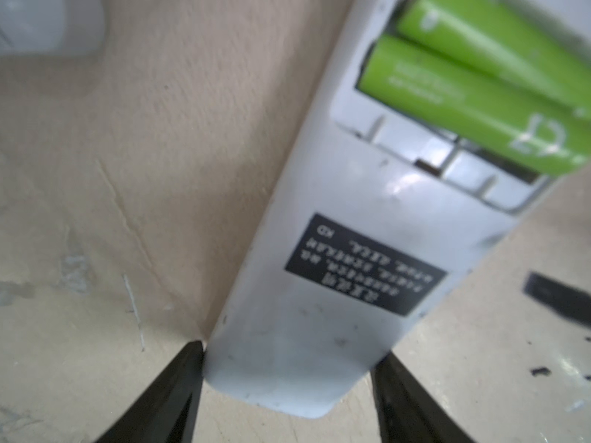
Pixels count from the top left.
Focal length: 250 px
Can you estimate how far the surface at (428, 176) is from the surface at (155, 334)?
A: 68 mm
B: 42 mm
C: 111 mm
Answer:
C: 111 mm
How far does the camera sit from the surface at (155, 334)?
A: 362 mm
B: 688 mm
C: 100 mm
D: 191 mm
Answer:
C: 100 mm
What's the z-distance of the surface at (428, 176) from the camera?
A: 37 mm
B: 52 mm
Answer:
B: 52 mm
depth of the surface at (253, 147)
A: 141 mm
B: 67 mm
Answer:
B: 67 mm
